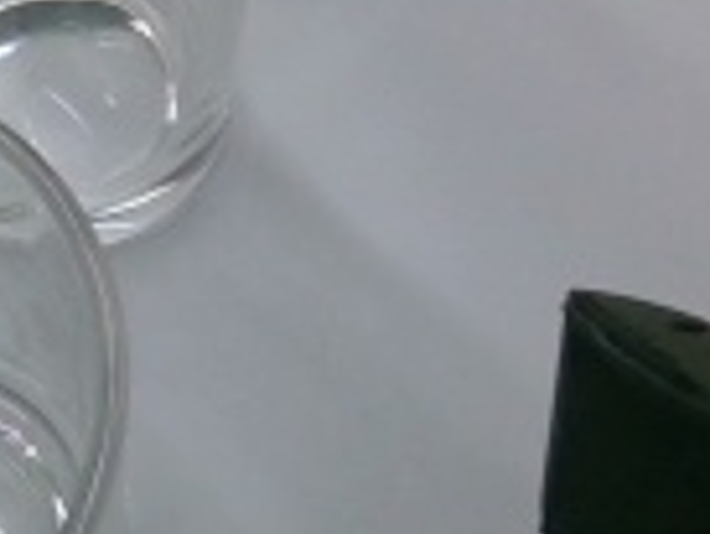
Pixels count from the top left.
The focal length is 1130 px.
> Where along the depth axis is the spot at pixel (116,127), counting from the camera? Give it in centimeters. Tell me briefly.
The spot at pixel (116,127) has a depth from the camera of 20.1 centimeters.
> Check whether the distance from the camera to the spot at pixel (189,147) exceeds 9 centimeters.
Yes
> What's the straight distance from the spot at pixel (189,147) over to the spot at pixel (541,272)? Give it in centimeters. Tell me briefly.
distance from the spot at pixel (189,147) to the spot at pixel (541,272) is roughly 6.6 centimeters
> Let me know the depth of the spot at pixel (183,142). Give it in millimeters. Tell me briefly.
Seen from the camera, the spot at pixel (183,142) lies at a depth of 204 millimeters.
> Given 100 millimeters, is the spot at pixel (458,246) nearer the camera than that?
No
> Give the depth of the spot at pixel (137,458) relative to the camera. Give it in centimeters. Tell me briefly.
The range from the camera to the spot at pixel (137,458) is 18.3 centimeters.
